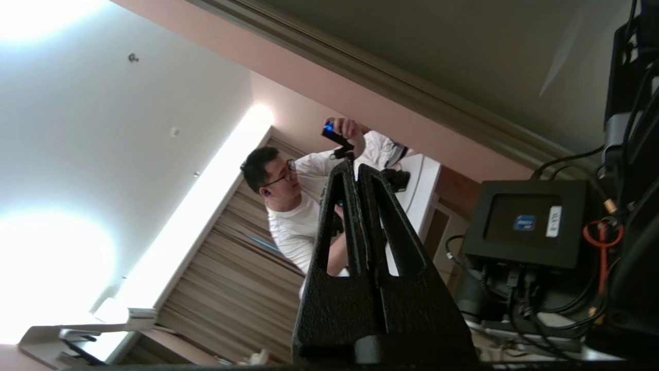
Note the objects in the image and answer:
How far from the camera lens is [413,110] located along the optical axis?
38.87 inches

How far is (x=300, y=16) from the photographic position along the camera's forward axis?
3.227ft

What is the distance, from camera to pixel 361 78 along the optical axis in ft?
3.247

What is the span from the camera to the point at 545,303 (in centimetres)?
38.6

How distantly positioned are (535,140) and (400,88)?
42.8 cm

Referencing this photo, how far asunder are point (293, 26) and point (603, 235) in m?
0.921

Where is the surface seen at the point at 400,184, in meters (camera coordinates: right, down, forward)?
(0.297, -0.007, 1.425)

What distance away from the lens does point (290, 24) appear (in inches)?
38.87

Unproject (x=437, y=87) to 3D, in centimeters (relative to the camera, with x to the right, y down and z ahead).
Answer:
(31.5, -29.0, 98.0)

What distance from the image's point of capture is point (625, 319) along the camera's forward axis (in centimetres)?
32.6

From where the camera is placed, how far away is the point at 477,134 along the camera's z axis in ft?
3.222

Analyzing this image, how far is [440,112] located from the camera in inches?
38.70

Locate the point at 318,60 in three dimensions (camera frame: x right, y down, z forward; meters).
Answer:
(-0.039, -0.376, 0.991)

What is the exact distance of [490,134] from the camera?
3.215 feet
